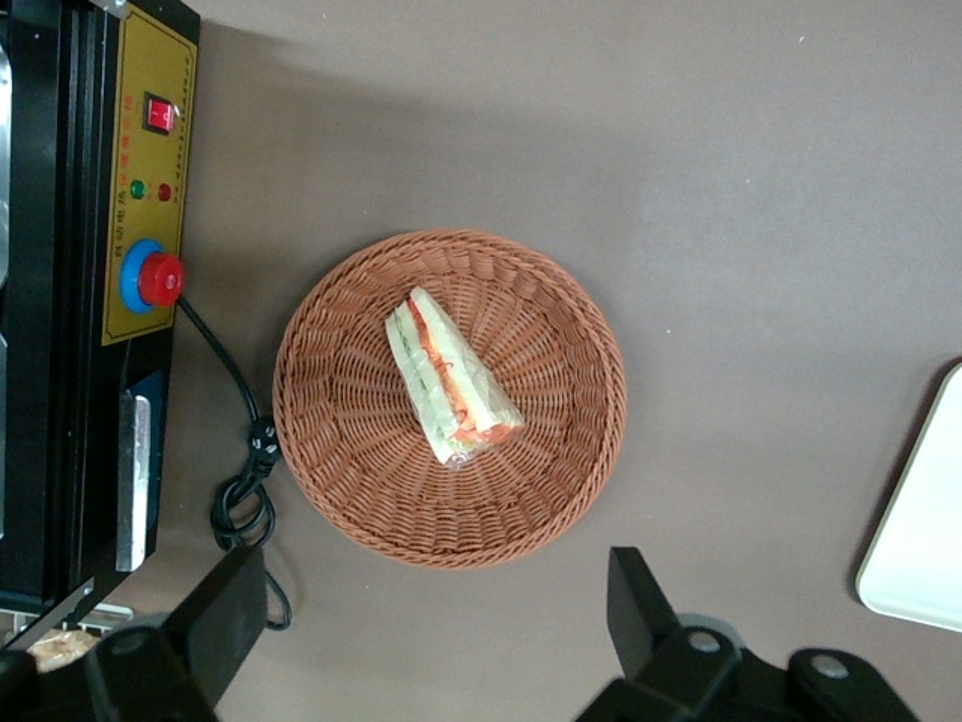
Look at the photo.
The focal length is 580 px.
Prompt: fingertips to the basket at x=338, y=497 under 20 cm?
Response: no

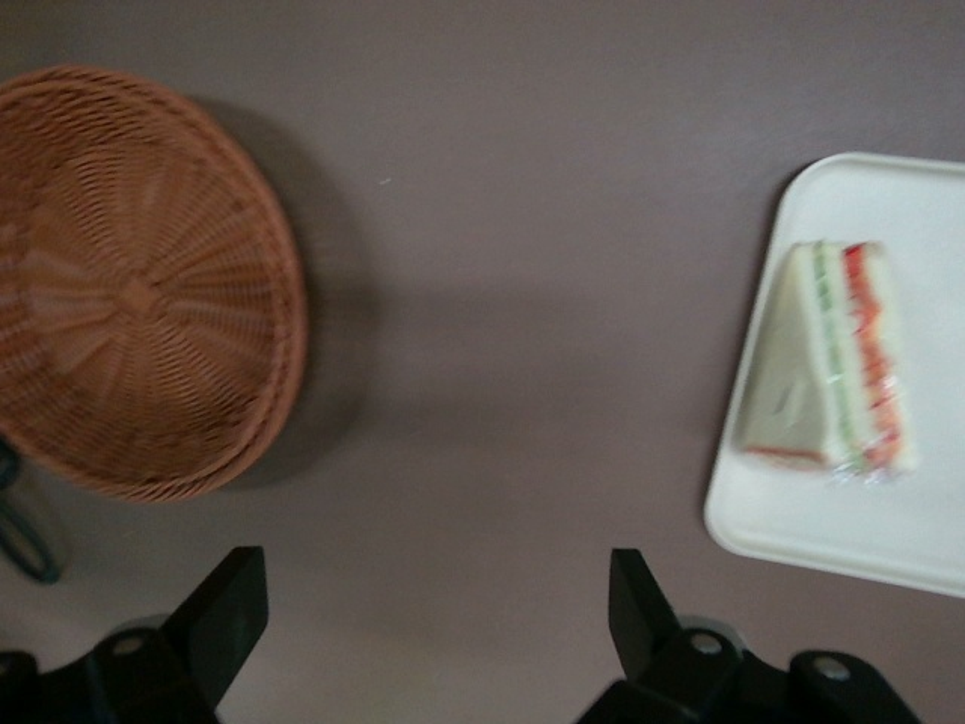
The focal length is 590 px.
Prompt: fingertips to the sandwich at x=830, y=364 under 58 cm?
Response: yes

